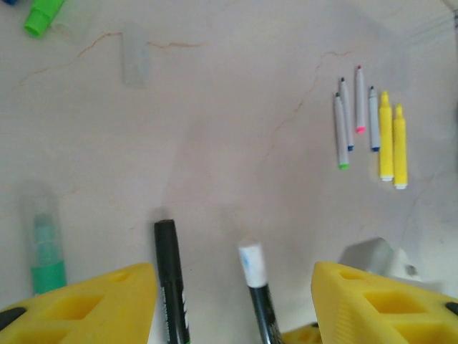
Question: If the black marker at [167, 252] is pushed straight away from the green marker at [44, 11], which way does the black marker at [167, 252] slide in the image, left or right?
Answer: Right.

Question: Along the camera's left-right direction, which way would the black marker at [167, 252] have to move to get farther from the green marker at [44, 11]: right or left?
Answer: Right.

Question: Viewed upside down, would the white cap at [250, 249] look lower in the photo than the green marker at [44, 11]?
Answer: No.

